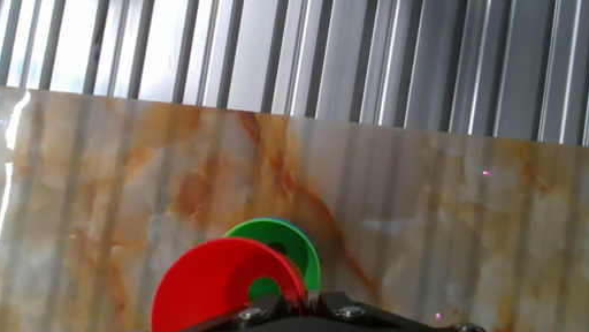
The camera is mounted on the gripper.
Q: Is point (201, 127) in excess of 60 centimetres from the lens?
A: no
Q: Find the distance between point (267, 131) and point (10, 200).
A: roughly 23.3 centimetres
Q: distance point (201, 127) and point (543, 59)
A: roughly 30.8 centimetres
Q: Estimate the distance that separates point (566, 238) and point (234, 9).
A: roughly 35.4 centimetres
